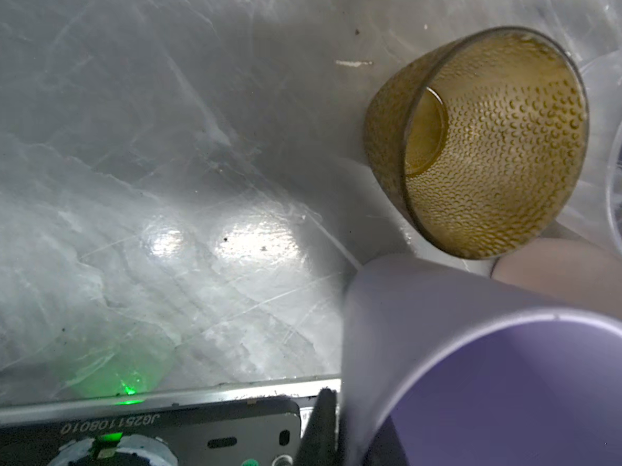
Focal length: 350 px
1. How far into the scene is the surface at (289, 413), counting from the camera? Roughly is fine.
That's 9 inches.
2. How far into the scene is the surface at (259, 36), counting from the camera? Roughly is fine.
That's 6 inches.
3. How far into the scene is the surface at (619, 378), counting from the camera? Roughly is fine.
That's 3 inches.
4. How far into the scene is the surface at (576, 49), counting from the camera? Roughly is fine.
That's 7 inches.
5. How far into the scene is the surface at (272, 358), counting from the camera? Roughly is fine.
That's 9 inches.
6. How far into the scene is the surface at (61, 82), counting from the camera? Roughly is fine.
That's 6 inches.
